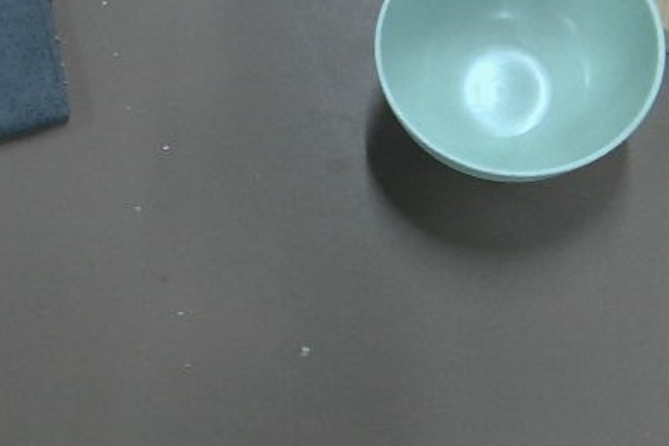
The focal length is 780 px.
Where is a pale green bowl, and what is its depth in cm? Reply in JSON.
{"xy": [519, 34], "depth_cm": 41.7}
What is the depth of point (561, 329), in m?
0.39
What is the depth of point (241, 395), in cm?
40.4
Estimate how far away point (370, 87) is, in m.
0.43
